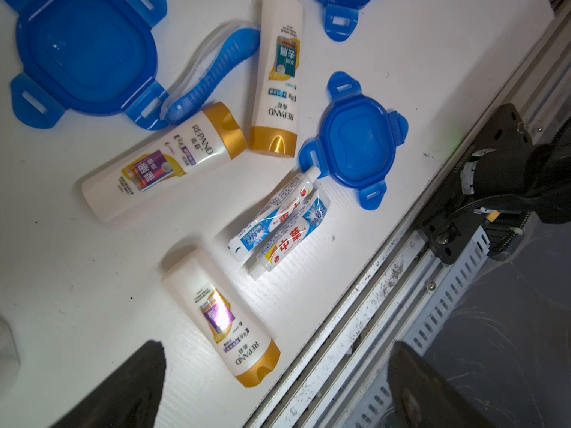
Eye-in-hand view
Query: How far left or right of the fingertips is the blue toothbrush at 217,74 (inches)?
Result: Left 1.8 inches
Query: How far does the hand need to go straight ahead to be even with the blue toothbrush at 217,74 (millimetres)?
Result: About 161 millimetres
